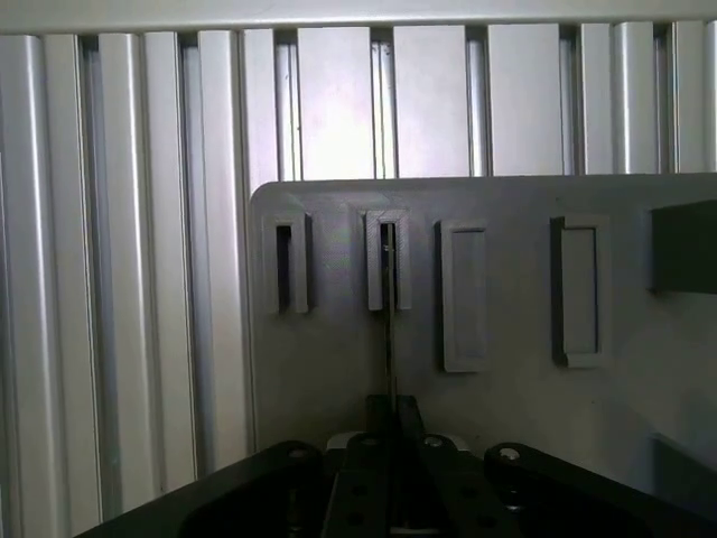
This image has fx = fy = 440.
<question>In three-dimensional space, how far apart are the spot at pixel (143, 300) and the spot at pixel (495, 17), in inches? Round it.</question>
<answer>7 in.</answer>
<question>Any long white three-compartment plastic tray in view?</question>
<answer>No.</answer>
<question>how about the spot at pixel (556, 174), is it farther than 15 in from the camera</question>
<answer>No.</answer>
